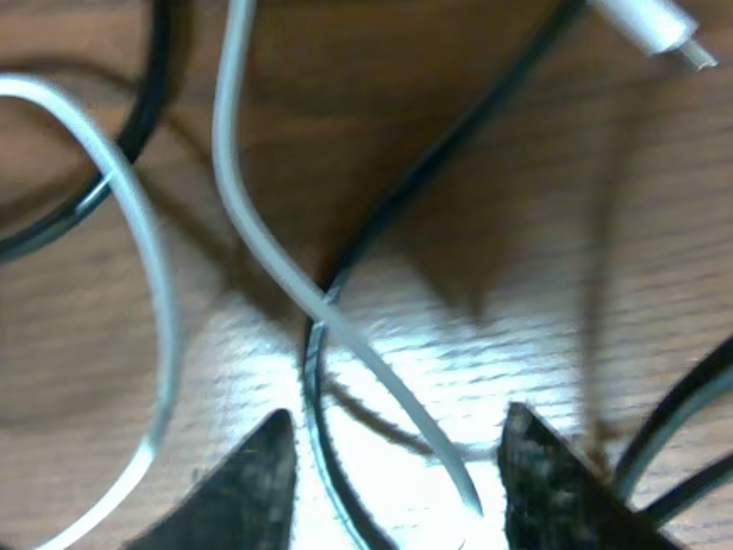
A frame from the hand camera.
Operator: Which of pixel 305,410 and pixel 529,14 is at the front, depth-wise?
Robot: Pixel 529,14
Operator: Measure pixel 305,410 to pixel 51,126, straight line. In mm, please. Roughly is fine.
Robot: ~80 mm
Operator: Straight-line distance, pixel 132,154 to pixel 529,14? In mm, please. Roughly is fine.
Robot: ~82 mm
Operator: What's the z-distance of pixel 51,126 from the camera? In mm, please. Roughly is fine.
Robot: ~114 mm
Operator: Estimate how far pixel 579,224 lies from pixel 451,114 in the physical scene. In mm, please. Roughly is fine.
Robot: ~34 mm
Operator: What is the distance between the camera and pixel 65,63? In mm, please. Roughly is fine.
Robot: ~111 mm
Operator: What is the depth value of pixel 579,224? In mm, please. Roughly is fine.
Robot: ~110 mm
